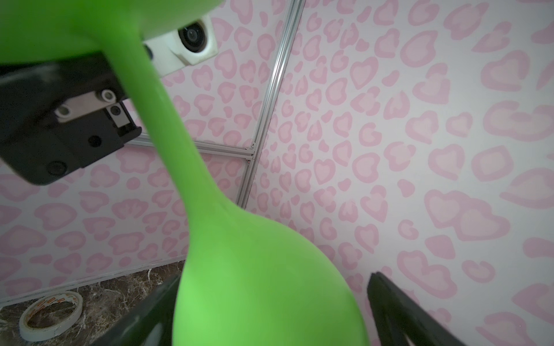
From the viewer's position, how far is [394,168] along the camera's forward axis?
44.7 centimetres

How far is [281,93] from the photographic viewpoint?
2.317 feet

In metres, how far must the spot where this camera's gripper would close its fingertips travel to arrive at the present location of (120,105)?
0.147

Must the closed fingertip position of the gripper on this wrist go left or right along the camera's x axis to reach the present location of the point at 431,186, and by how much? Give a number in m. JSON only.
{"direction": "right", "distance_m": 0.323}

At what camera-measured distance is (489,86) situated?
34.9 centimetres

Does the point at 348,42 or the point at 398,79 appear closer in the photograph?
the point at 398,79

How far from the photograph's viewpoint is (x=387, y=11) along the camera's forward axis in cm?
47.1

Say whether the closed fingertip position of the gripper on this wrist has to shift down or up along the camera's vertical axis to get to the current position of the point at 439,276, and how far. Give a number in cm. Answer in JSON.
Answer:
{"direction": "down", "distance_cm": 13.9}

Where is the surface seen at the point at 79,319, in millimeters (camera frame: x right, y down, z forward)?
(-457, 317, 450)

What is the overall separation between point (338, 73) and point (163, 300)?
619mm

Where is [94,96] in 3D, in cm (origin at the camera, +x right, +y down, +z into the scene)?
(-9.8, -3.9, 10.4)

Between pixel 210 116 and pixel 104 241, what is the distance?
18.55 inches

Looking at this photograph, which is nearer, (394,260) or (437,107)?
(437,107)

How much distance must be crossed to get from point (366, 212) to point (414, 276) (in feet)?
0.498

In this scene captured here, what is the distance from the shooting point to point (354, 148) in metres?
0.515

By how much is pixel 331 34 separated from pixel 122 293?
0.911m

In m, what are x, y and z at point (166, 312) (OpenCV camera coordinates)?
(-0.044, 0.053, 0.079)

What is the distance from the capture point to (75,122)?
0.348ft

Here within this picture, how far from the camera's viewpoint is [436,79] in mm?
402

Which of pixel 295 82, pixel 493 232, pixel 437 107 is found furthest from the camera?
pixel 295 82

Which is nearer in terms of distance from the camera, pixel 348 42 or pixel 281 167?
pixel 348 42

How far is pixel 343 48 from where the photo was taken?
54.9cm

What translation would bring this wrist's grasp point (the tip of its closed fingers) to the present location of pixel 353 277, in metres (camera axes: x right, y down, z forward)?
(0.202, 0.200, 0.404)

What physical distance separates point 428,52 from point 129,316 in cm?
58.9

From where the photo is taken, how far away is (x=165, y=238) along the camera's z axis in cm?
69.3

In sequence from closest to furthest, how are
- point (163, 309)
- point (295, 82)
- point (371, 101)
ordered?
point (163, 309) → point (371, 101) → point (295, 82)

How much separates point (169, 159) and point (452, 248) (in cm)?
50.8
